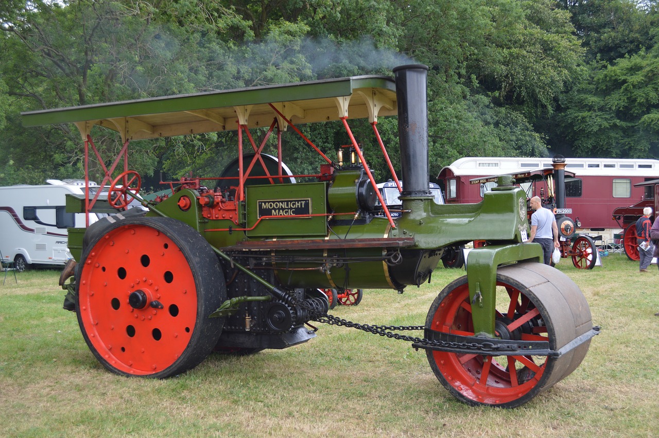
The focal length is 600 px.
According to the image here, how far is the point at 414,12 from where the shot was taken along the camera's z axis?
20469 mm

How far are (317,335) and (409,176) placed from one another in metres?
2.68

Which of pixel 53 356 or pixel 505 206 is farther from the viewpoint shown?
pixel 53 356

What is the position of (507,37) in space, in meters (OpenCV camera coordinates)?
(7.34, -7.48, 24.67)

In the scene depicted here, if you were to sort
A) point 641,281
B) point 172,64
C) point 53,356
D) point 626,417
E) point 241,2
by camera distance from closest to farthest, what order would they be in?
point 626,417 → point 53,356 → point 641,281 → point 172,64 → point 241,2

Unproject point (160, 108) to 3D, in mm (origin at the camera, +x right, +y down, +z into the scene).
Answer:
(-1387, -908, 4918)

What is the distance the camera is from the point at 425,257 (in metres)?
4.53

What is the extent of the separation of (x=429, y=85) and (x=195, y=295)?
17.4m

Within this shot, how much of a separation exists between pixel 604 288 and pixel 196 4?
410 inches

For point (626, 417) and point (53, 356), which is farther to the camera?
point (53, 356)

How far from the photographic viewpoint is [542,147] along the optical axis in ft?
80.2

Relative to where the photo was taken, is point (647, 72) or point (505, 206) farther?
point (647, 72)

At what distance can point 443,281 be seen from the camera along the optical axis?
36.3 ft

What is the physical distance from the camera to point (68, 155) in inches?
582

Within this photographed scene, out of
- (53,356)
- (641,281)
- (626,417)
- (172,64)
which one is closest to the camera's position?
(626,417)

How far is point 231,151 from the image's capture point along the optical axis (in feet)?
47.2

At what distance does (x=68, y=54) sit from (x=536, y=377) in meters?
13.6

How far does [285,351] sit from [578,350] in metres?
2.88

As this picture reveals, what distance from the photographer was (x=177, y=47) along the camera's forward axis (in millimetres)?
12922

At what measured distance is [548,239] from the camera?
369 inches

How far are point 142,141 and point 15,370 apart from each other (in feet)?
28.8

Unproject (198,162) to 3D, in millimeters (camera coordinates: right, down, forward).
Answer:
(-3005, -1287, 13750)

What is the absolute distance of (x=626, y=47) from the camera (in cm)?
2941
